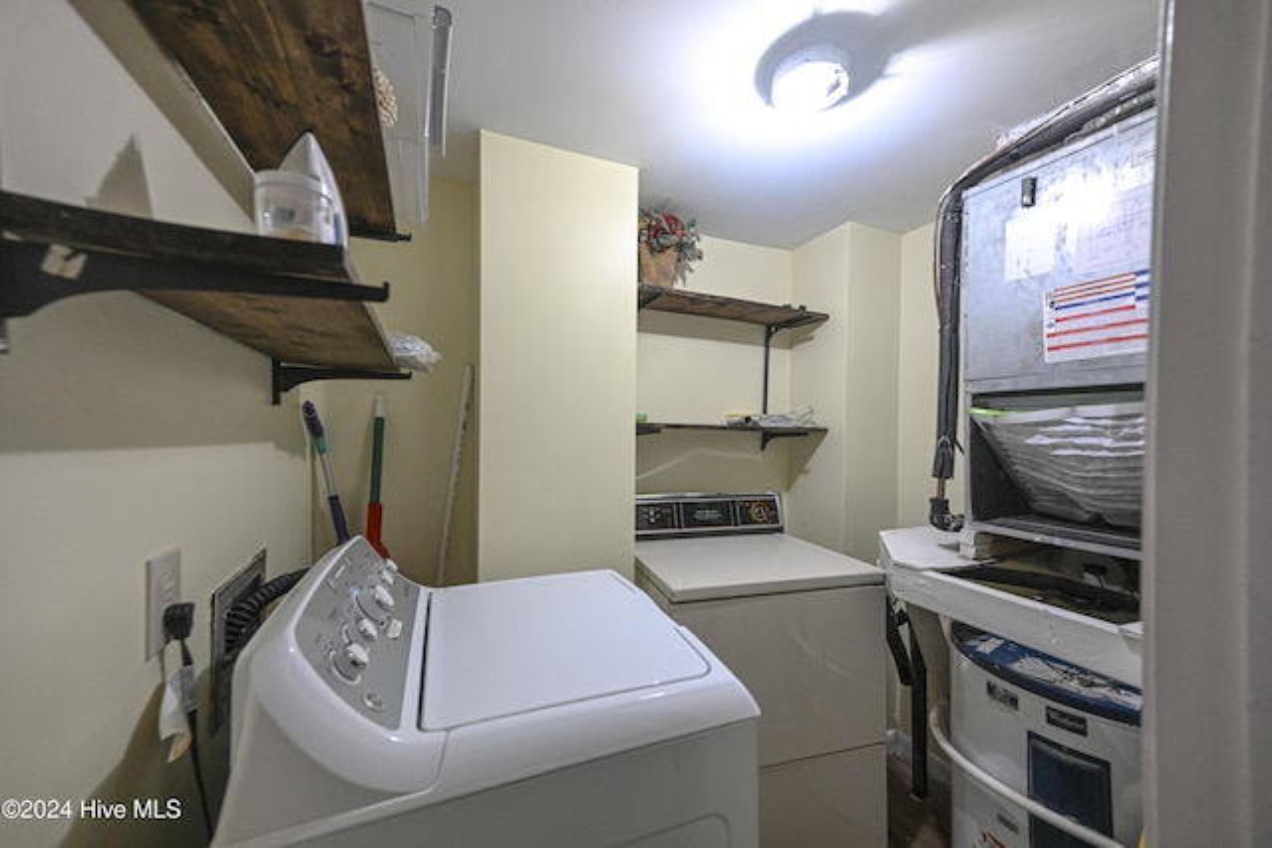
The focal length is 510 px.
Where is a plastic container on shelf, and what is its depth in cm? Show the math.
Pixel: (295, 207)
Edge pixels: (257, 185), (338, 233)
Apparent size = √((338 - 257)² + (233 - 185)²) = 94 px
True size ≈ 12.3 cm
Depth = focal length × true size / apparent size = 510 × 12.3 / 94 = 66.7 cm
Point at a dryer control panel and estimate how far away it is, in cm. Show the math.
Pixel: (360, 630)
Edge pixels: (350, 543), (378, 723)
Apparent size = √((378 - 350)² + (723 - 543)²) = 182 px
True size ≈ 30.2 cm
Depth = focal length × true size / apparent size = 510 × 30.2 / 182 = 84.6 cm
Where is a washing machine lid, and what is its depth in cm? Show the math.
Pixel: (547, 648)
Edge pixels: (426, 660), (682, 634)
Apparent size = √((682 - 426)² + (660 - 634)²) = 257 px
True size ≈ 48.6 cm
Depth = focal length × true size / apparent size = 510 × 48.6 / 257 = 96.4 cm
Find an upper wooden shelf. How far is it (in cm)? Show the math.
Pixel: (726, 308)
Edge pixels: (636, 294), (825, 320)
Apparent size = √((825 - 636)² + (320 - 294)²) = 191 px
True size ≈ 79.3 cm
Depth = focal length × true size / apparent size = 510 × 79.3 / 191 = 211.7 cm
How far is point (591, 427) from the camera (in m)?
1.689
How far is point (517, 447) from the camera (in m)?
1.589
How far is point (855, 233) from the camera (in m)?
2.155
